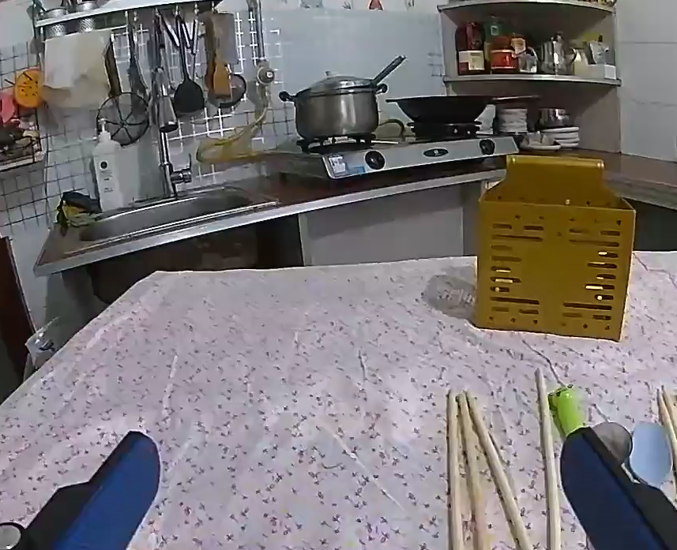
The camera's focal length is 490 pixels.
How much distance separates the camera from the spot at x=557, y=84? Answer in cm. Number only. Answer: 193.0
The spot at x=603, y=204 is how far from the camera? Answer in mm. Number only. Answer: 458
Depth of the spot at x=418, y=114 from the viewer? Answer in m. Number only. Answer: 1.545
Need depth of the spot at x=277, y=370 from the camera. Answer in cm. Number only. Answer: 42.9
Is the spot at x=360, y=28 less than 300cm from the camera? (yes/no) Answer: Yes
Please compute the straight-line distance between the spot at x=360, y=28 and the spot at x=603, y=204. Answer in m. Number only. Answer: 1.513
